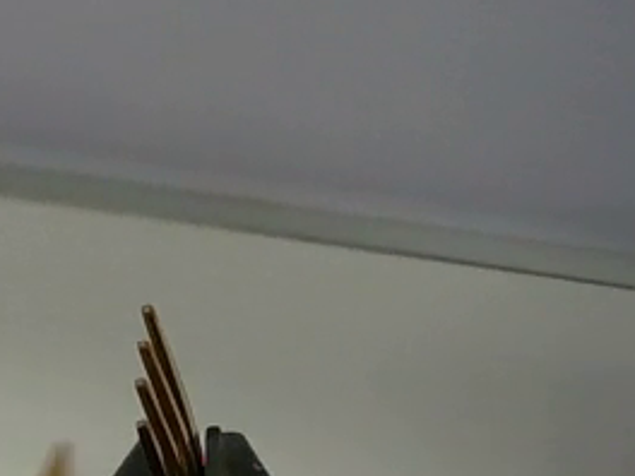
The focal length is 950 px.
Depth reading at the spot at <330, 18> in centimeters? 48.1
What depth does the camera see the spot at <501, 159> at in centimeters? 55.0
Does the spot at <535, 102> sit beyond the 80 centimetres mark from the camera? No.
